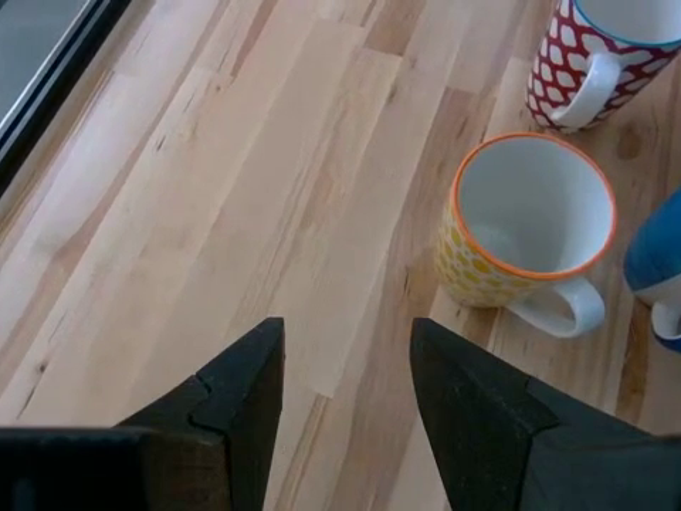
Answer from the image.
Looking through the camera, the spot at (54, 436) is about 3.3 centimetres away.
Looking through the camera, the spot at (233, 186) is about 37.1 centimetres away.
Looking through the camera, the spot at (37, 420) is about 30.7 centimetres away.
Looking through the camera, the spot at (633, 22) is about 31.1 centimetres away.
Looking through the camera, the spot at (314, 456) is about 30.2 centimetres away.
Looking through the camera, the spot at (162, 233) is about 35.6 centimetres away.
